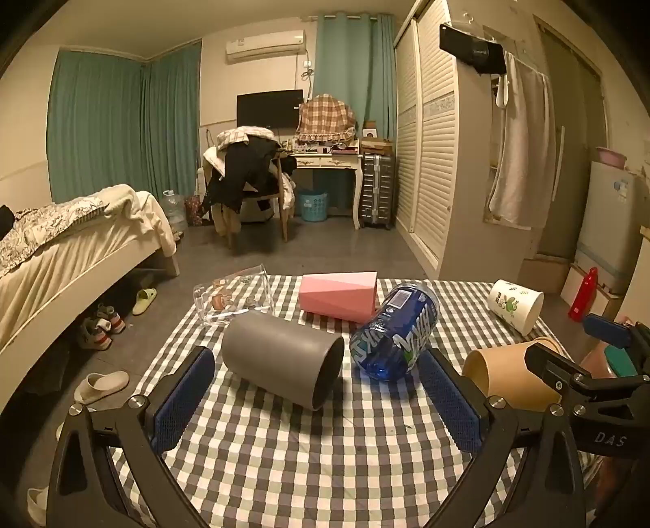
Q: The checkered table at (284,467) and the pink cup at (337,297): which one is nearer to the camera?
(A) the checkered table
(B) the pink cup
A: A
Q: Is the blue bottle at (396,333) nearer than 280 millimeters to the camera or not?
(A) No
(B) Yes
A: B
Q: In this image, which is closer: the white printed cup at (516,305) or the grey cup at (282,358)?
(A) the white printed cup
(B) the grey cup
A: B
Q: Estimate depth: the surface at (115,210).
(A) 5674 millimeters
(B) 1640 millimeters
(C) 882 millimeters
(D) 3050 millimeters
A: C
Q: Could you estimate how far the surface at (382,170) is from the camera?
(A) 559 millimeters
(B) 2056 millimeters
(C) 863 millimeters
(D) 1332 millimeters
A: B
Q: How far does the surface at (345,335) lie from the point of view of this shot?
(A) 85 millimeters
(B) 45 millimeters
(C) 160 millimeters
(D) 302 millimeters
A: D
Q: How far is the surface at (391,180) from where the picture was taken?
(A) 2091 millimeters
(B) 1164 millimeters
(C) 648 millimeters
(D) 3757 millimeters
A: A
